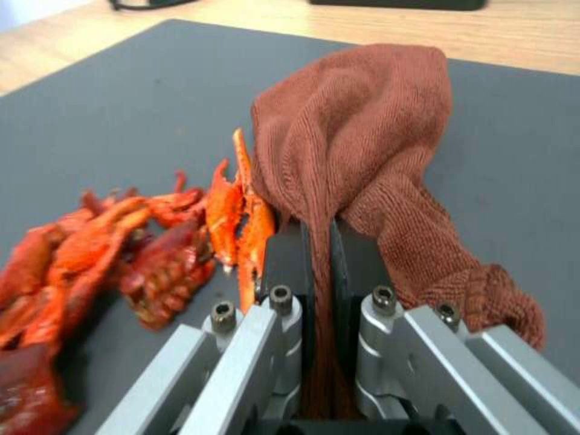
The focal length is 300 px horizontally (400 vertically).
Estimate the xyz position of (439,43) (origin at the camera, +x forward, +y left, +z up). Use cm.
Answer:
(29.3, -14.9, 13.3)

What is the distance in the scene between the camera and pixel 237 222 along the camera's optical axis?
16.0 centimetres

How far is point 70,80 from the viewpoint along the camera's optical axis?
0.35 m

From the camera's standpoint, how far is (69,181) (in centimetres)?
21.4

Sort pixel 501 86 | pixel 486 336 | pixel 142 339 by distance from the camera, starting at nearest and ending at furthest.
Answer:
pixel 486 336
pixel 142 339
pixel 501 86

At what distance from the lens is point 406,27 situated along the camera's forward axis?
332 mm

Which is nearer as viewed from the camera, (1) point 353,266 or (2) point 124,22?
(1) point 353,266

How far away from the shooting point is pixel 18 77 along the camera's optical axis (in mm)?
390

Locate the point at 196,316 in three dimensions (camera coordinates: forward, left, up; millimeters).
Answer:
(133, 43, -33)

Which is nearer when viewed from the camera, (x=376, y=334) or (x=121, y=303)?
(x=376, y=334)

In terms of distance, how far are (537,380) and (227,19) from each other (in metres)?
0.47

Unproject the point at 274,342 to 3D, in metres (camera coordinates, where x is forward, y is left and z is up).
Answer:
(0.076, 0.004, -0.024)

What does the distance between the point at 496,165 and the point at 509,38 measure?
178 millimetres

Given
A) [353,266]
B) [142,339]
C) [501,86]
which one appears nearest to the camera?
[353,266]

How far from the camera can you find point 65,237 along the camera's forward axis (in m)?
0.14

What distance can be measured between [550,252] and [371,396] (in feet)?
0.35

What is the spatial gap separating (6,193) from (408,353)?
0.914 feet

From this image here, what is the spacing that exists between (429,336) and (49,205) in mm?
237

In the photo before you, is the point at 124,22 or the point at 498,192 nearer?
the point at 498,192

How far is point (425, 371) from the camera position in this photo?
68 mm

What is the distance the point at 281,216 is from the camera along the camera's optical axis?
13.8 cm

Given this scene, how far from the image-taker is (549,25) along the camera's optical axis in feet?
0.95

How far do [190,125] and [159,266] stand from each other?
0.14 meters
